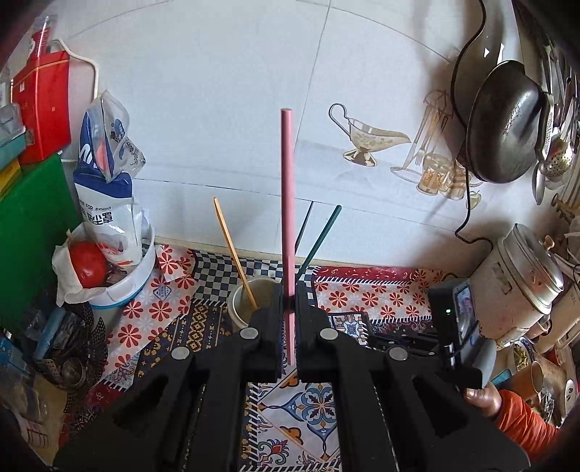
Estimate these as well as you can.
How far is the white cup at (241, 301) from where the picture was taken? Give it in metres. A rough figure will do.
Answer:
about 0.30 metres
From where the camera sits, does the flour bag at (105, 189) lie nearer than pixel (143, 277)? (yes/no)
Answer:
yes
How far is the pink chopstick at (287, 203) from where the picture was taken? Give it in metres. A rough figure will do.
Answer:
about 0.11 metres
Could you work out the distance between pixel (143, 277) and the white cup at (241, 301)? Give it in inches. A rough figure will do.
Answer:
about 7 inches
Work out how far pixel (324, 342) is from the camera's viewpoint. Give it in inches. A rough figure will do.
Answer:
about 3 inches
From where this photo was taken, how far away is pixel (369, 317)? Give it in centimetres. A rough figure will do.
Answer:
about 41 centimetres
